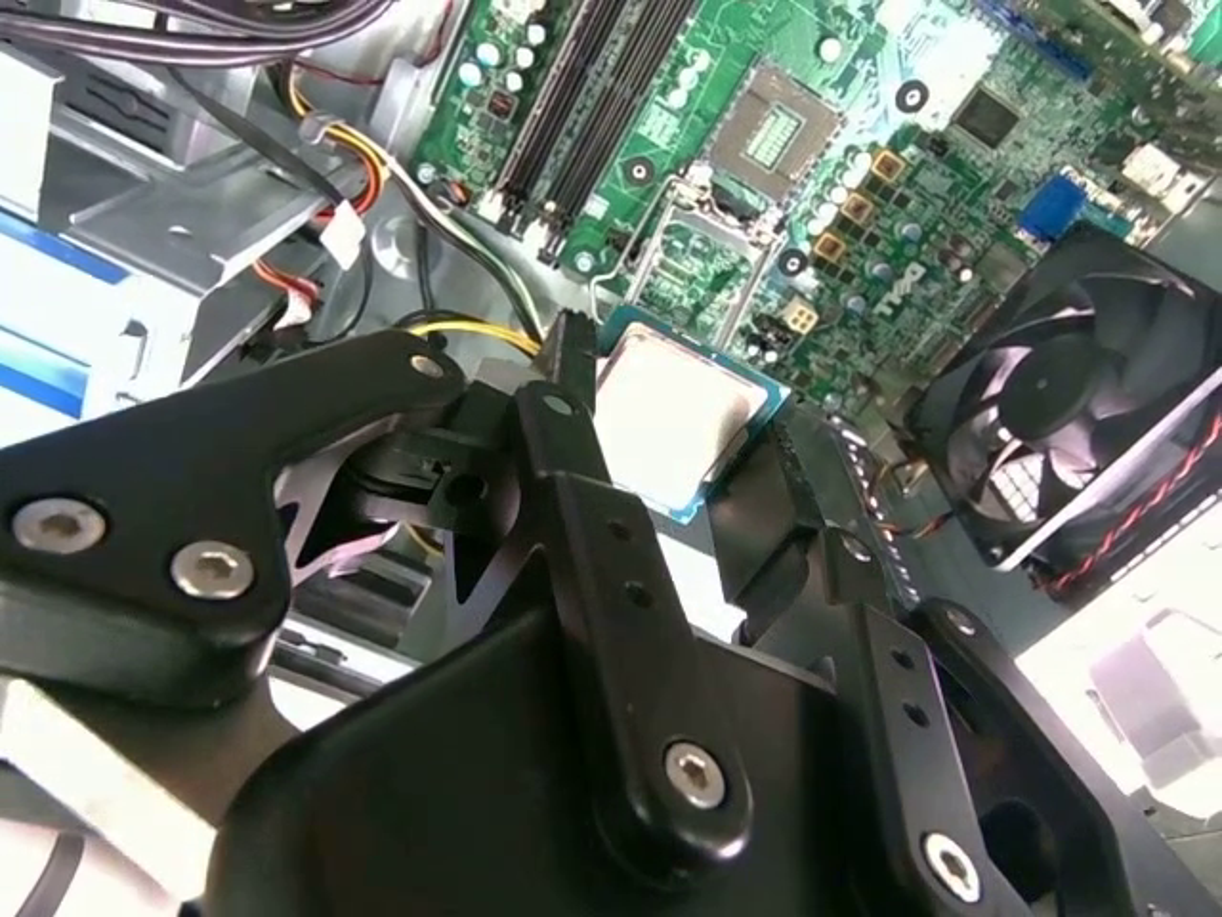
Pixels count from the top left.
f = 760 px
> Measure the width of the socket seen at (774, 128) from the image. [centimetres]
3.9 centimetres
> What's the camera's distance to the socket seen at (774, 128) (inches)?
11.3 inches
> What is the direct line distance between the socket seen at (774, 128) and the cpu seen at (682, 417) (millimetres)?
189 millimetres
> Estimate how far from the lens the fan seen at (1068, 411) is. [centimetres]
22.6 centimetres
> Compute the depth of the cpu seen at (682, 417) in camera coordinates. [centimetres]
14.7 centimetres
